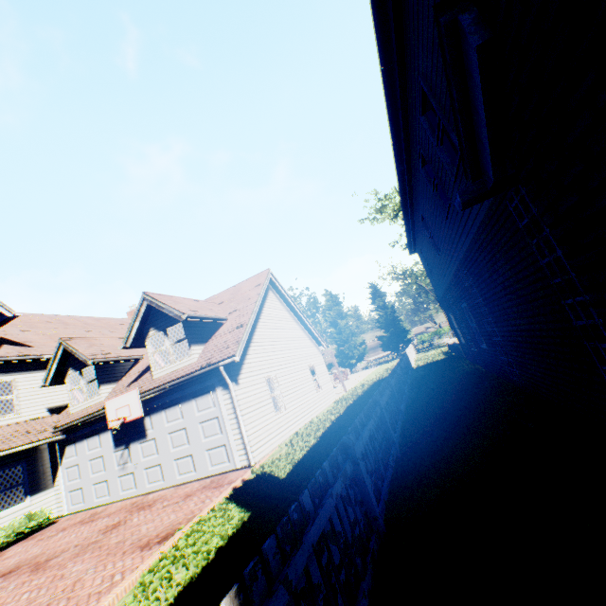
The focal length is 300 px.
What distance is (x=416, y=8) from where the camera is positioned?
4199 millimetres

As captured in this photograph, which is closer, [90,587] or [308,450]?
[90,587]

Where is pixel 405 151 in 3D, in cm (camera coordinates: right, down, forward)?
(277, -410, 817)

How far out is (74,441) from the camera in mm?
12820

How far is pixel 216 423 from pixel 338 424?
4178mm

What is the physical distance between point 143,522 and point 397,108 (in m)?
12.0

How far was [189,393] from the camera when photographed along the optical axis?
10.9 meters

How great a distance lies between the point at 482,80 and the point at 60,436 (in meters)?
17.0

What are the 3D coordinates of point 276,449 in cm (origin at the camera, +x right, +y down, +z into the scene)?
(-91, 513, 1062)

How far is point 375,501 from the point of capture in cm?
363

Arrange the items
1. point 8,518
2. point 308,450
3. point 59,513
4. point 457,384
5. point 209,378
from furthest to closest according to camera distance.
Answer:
1. point 59,513
2. point 8,518
3. point 209,378
4. point 457,384
5. point 308,450

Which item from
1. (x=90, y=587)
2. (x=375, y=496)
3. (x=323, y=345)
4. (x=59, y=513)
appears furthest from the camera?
(x=323, y=345)

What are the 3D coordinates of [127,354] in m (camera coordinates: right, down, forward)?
(-8.10, 2.38, 13.98)

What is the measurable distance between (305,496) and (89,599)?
5514 millimetres

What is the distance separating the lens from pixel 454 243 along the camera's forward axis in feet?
25.7

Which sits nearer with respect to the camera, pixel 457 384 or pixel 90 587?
pixel 90 587

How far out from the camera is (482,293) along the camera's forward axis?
723 centimetres

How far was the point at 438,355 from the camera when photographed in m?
24.7

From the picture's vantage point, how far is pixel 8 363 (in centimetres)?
1316

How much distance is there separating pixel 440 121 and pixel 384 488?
5.91 m

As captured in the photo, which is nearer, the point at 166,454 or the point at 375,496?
the point at 375,496

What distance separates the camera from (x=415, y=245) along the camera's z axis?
17000 millimetres

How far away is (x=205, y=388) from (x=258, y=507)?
18.4 ft
